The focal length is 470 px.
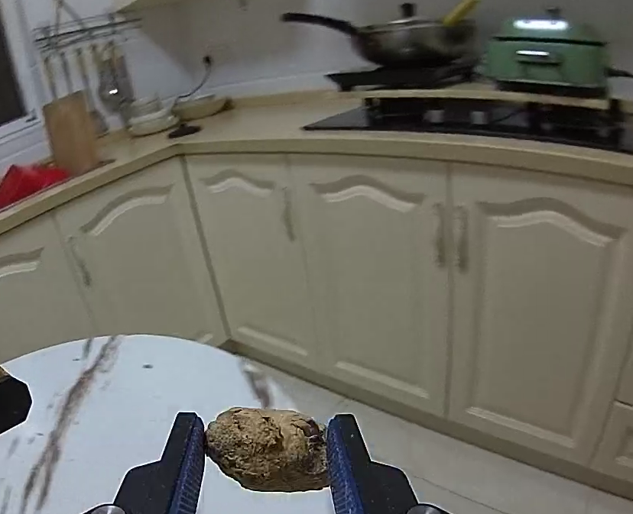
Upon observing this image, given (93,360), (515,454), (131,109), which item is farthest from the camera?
(131,109)

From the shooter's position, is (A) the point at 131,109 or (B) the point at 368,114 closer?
(B) the point at 368,114

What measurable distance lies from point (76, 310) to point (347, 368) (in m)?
0.775

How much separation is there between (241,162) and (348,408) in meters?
0.775

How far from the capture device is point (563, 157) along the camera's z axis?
73.7cm

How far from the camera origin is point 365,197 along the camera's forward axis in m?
1.038

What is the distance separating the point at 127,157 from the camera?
4.133 ft

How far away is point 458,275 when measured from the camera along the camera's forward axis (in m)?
0.977

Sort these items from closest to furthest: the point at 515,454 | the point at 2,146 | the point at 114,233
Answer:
the point at 515,454 → the point at 114,233 → the point at 2,146

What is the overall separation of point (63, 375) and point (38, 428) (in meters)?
0.091

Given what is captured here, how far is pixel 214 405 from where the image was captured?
0.415m

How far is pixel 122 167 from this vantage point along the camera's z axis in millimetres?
1191

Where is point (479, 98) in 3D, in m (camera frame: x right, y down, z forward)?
(0.335, -0.327, 0.888)

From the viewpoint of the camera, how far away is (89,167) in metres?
1.263

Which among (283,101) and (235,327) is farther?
(283,101)

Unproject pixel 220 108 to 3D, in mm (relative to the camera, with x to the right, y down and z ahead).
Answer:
(-384, -624, 1875)

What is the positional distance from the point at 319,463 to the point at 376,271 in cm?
100.2

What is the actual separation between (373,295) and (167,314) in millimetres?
647

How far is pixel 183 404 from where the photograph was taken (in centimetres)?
42.1

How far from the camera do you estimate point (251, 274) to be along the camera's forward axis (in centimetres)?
139.2

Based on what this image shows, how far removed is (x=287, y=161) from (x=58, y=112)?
30.09 inches

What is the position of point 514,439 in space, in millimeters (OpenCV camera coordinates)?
(509, 439, 1051)

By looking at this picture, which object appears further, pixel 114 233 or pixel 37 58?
pixel 37 58
